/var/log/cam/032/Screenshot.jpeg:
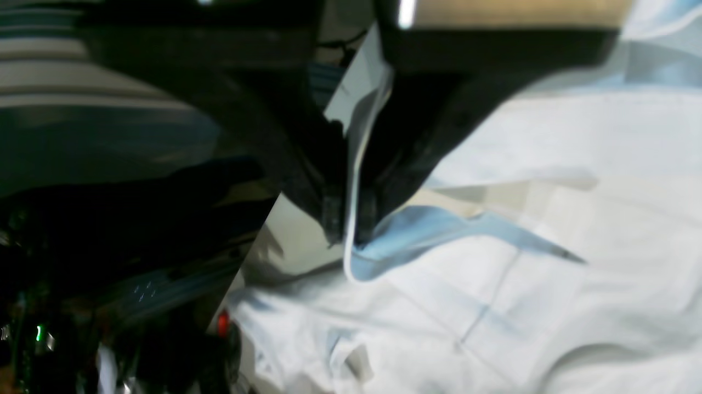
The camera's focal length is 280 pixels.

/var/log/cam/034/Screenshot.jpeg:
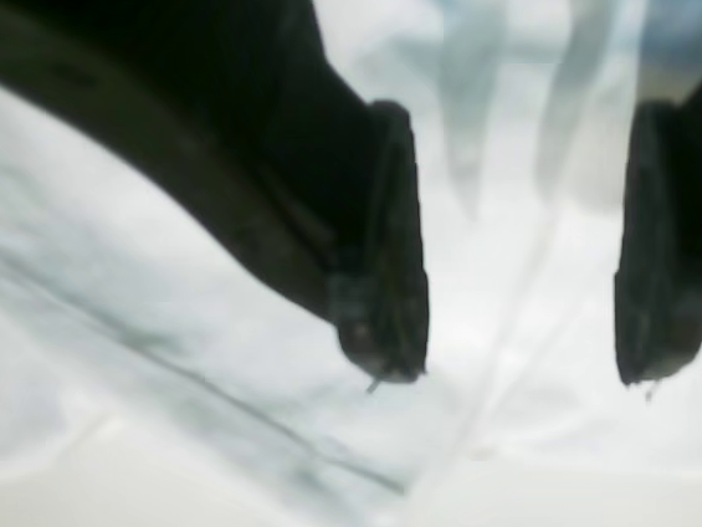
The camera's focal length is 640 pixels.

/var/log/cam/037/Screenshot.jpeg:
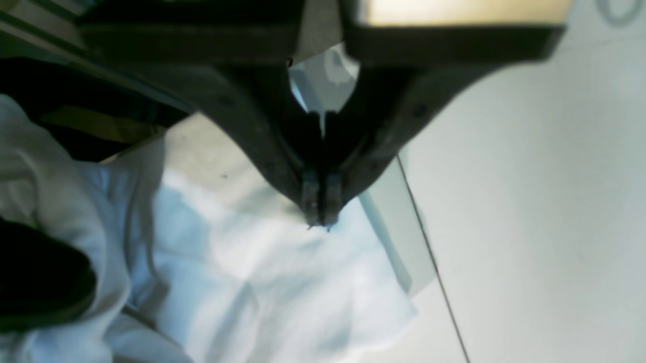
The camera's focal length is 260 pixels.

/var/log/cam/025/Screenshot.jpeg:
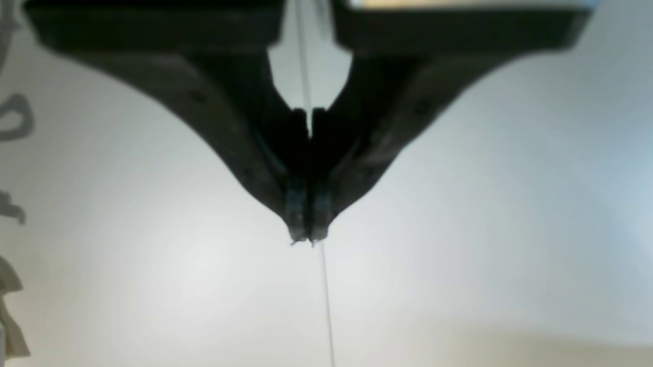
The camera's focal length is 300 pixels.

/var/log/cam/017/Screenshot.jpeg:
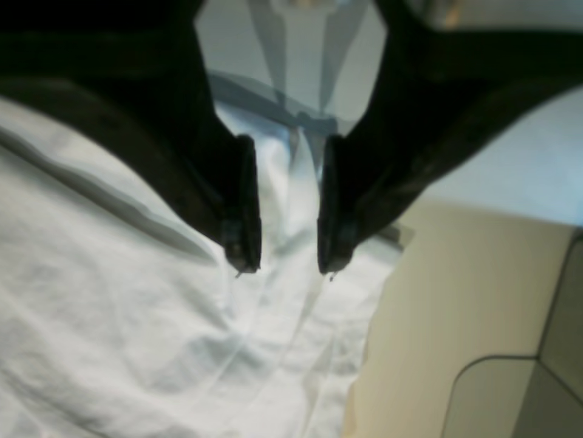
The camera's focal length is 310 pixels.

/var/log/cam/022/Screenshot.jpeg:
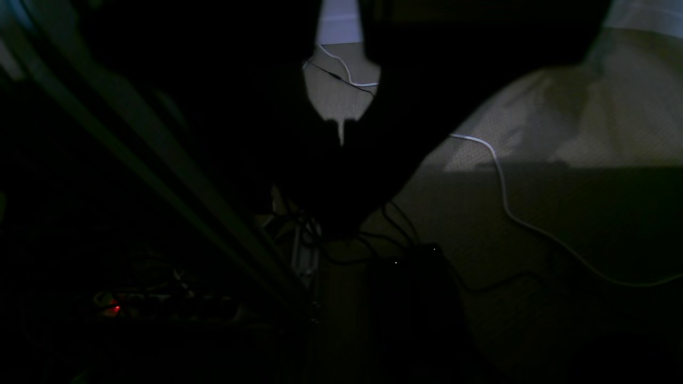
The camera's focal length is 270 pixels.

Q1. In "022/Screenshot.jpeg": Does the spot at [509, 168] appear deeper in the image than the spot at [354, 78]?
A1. Nope.

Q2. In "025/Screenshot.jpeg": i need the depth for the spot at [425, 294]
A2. About 309 mm.

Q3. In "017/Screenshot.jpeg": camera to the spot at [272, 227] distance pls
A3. About 189 mm.

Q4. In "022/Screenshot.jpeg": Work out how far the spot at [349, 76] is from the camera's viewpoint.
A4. About 899 mm.

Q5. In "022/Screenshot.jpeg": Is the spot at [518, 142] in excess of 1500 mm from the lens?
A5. Nope.

